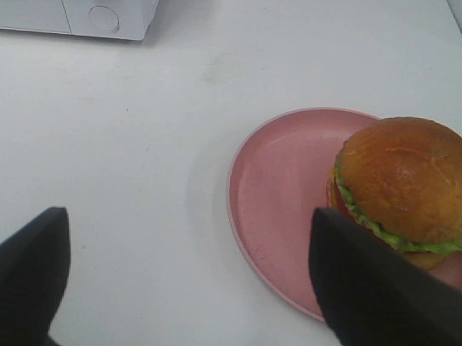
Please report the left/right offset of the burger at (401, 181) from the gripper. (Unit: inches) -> 5.7 in to the right.
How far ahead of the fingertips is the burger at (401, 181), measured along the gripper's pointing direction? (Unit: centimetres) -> 15.3 cm.
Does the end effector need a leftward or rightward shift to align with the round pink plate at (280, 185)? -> Right.
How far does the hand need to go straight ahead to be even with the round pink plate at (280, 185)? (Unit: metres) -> 0.254 m.
